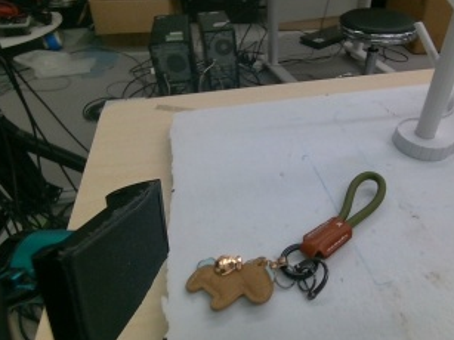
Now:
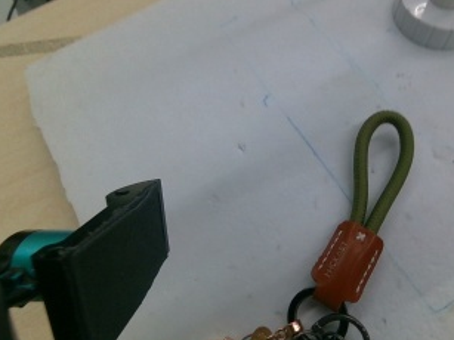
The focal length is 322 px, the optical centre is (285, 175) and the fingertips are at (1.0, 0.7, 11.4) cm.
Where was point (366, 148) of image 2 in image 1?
[355, 186]
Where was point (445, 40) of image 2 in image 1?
[419, 153]
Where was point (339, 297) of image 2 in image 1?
[315, 248]
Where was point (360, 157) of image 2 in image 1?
[351, 189]
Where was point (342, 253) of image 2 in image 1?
[325, 229]
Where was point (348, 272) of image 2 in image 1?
[324, 238]
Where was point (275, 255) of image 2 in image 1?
[283, 228]
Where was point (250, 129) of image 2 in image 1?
[289, 167]
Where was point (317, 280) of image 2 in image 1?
[305, 240]
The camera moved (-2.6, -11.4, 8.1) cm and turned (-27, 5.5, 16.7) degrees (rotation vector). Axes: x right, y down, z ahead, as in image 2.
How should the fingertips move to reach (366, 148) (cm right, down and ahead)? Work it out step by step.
Same point in image 1: (355, 186)
Lens distortion: small
Corrected for the turn = (355, 186) rotated by (27, -5.5, -16.7) degrees = (306, 9)
Parallax in y = 9 − 148 = -139 px
Pixels from centre = 9 − 175 = -166 px
Depth = (focal length × move down − pixels from centre × move ahead) ÷ parallax = (322 × (-11.4) − (-166) × 8.1) ÷ (-139) = (-3670.8 − (-1344.6)) ÷ (-139) = -2326.2 ÷ (-139) = 16.7 cm
Right of the camera = (x − centre x) × depth ÷ focal length = (366 − 285) × 16.7 ÷ 322 = 4.2 cm
Down from the camera = (y − centre y) × depth ÷ focal length = (148 − 175) × 16.7 ÷ 322 = -1.4 cm
From the fingertips = (right, down, depth) − fingertips = (4.2, -1.4, 16.7) − (1.0, 0.7, 11.4) = (3.2, -2.1, 5.3) cm
Between the fingers? no
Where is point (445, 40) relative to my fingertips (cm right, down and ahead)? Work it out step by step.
Same point in image 1: (419, 153)
Lens distortion: small
Corrected for the turn = (419, 153) rotated by (27, -5.5, -16.7) degrees = (367, -54)
Parallax in y = -54 − 40 = -94 px
Pixels from centre = -54 − 175 = -229 px
Depth = (focal length × move down − pixels from centre × move ahead) ÷ parallax = (322 × (-11.4) − (-229) × 8.1) ÷ (-94) = (-3670.8 − (-1854.9)) ÷ (-94) = -1815.9 ÷ (-94) = 19.3 cm
Right of the camera = (x − centre x) × depth ÷ focal length = (445 − 285) × 19.3 ÷ 322 = 9.6 cm
Down from the camera = (y − centre y) × depth ÷ focal length = (40 − 175) × 19.3 ÷ 322 = -8.1 cm
From the fingertips = (right, down, depth) − fingertips = (9.6, -8.1, 19.3) − (1.0, 0.7, 11.4) = (8.6, -8.8, 7.9) cm
Between the fingers? no
